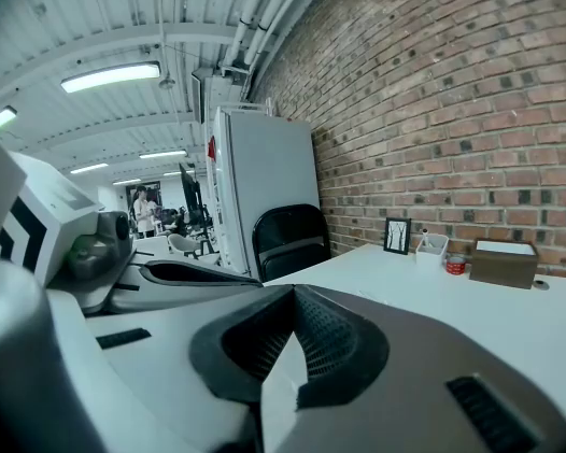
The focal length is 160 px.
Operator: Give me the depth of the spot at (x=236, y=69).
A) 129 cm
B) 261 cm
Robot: A) 129 cm
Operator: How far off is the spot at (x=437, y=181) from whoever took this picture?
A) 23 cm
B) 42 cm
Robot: B) 42 cm
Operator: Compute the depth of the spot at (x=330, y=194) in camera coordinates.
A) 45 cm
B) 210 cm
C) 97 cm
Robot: C) 97 cm
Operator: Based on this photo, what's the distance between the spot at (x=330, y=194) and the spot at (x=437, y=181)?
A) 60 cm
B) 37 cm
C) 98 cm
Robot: A) 60 cm
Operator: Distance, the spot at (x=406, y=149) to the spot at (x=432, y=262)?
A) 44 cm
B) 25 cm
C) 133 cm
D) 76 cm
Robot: A) 44 cm
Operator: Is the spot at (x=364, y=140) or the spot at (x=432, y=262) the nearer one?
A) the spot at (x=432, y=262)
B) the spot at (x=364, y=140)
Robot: A) the spot at (x=432, y=262)
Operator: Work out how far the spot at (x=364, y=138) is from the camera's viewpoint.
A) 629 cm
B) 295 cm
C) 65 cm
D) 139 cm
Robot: C) 65 cm
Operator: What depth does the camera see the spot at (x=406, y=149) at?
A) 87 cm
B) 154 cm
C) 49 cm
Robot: C) 49 cm
